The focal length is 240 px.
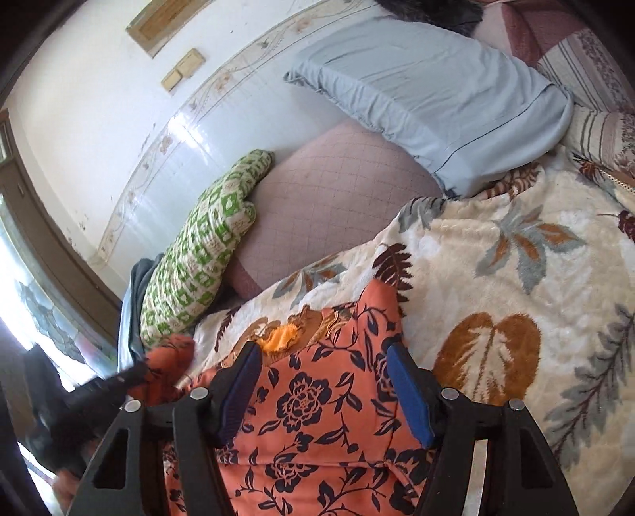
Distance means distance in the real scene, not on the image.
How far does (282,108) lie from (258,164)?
218mm

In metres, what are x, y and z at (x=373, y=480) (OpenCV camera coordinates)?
(0.044, 0.173, 0.152)

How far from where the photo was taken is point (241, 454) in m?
0.236

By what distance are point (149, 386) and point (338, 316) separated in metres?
0.255

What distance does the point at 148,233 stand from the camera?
857mm

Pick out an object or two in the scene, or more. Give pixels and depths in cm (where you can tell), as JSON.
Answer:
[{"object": "orange garment", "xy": [317, 404], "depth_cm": 24.5}, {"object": "blanket", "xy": [516, 278], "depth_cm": 20.4}, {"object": "tiled wall", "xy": [118, 139]}]

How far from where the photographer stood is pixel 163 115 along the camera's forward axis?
22.54 inches

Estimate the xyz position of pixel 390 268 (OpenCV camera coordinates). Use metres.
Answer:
(0.097, -0.015, 0.337)

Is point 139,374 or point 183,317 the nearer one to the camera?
point 139,374

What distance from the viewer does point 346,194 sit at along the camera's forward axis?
444 mm

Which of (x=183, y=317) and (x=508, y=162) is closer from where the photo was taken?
(x=508, y=162)

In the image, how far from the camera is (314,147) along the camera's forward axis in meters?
0.493

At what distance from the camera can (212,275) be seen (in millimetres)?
499

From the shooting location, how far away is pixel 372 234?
0.468 m

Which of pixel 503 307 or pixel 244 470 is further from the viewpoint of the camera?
pixel 244 470

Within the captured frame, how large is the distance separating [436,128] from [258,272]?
454 mm

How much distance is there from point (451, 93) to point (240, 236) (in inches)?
18.98

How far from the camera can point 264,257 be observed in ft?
1.711
